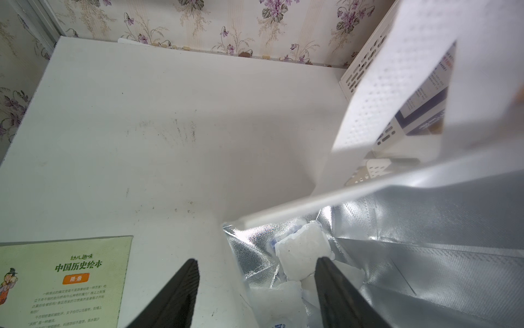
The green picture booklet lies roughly 327 mm from the fingertips.
